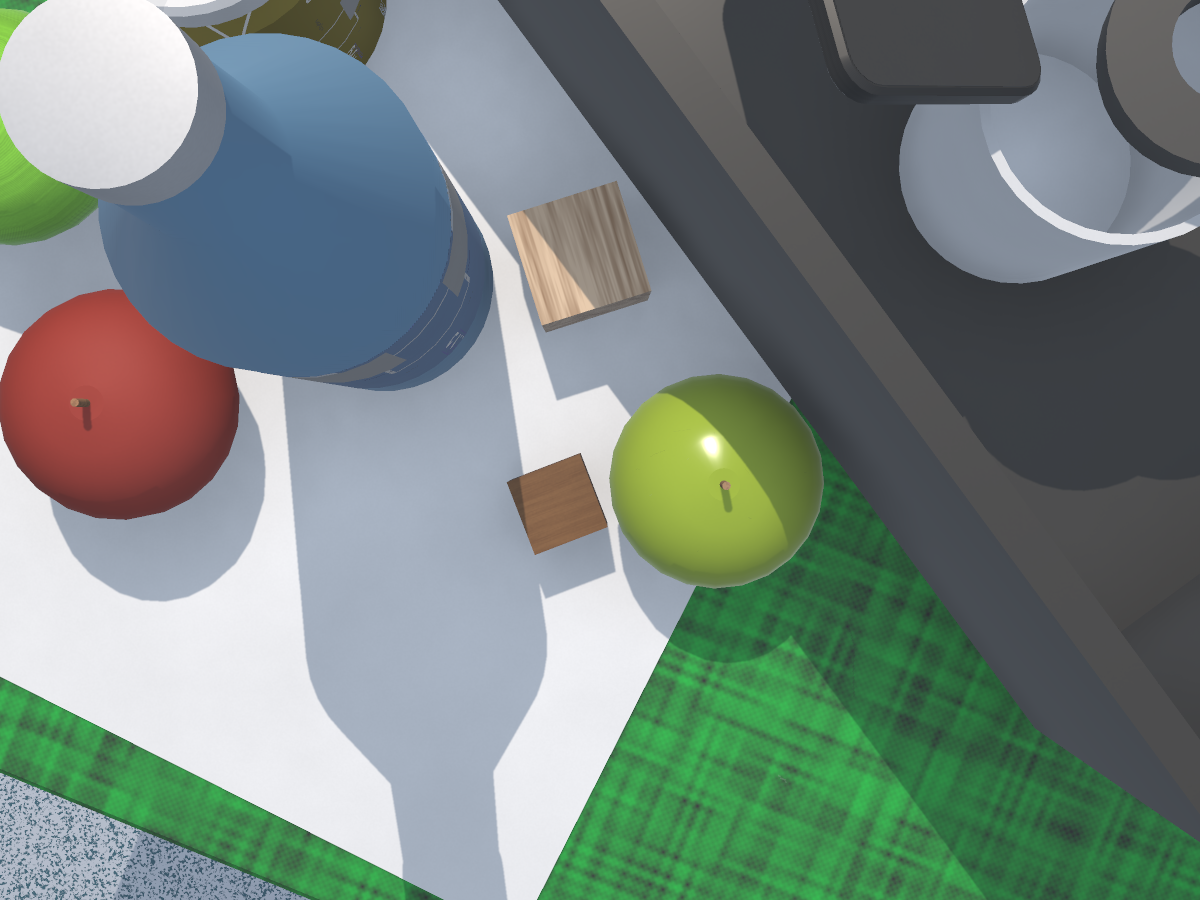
### Work out whether the block seen at (557, 503) or the surface at (231, 356) is the more distant one. Return JSON.
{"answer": "block seen at (557, 503)"}

### How far are the block seen at (557, 503) and the bottle seen at (253, 193) from each other (millimetres)? Return JSON.
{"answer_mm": 243}

### Straight-line distance, the surface at (379, 278) to the surface at (907, 15) (millimetres)? Return JSON.
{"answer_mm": 154}

### For this image, determine the depth of the bottle seen at (253, 193). Use millimetres. Return JSON.
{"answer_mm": 272}

### Who's closer to the camera, the surface at (1193, 203) or the surface at (913, 76)? Return JSON.
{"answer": "surface at (913, 76)"}

### I need to know: is the surface at (729, 658) over 200 millimeters from the camera? Return JSON.
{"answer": true}

### What's the straight distance from the surface at (231, 356) over to the surface at (729, 658) (millimetres)? Return JSON.
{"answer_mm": 250}

### Which is farther out, the surface at (379, 278) or the surface at (912, 335)? Return JSON.
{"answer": "surface at (912, 335)"}

